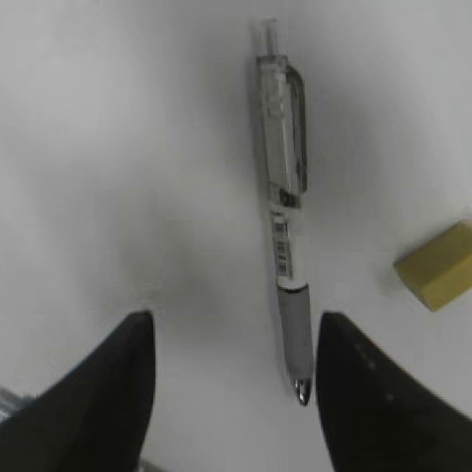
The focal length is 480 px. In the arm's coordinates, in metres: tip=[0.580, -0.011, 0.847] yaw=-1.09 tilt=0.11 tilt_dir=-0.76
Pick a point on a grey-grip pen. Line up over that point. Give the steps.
Grey-grip pen: pixel (286, 210)
Where the gripper would land: (214, 254)
Error right in the picture ≈ 0.025 m
Error up in the picture ≈ 0.018 m
Picture right, in the arm's axes = (cos(yaw), sin(yaw)) = (cos(-1.09), sin(-1.09)) = (0.462, -0.887)
Picture up, in the arm's axes = (-sin(yaw), cos(yaw)) = (0.887, 0.462)
Move = error right * picture right + error up * picture up = 0.025 * (0.462, -0.887) + 0.018 * (0.887, 0.462) = (0.028, -0.014) m
Target = tip + move = (0.580, -0.011) + (0.028, -0.014) = (0.608, -0.025) m
Length of the move = sqrt(0.028^2 + (-0.014)^2) = 0.031 m
Already lined up (within 0.02 m)? 0.031 >= 0.02, so no
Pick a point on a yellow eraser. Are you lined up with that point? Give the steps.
Yellow eraser: pixel (450, 264)
Where the gripper would land: (214, 254)
Error right in the picture ≈ 0.086 m
Error up in the picture ≈ -0.001 m
Picture right, in the arm's axes = (cos(yaw), sin(yaw)) = (cos(-1.09), sin(-1.09)) = (0.462, -0.887)
Picture up, in the arm's axes = (-sin(yaw), cos(yaw)) = (0.887, 0.462)
Move = error right * picture right + error up * picture up = 0.086 * (0.462, -0.887) + (-0.001) * (0.887, 0.462) = (0.039, -0.077) m
Target = tip + move = (0.580, -0.011) + (0.039, -0.077) = (0.619, -0.088) m
Length of the move = sqrt(0.039^2 + (-0.077)^2) = 0.086 m
Lined up (within 0.02 m)? 0.086 >= 0.02, so no
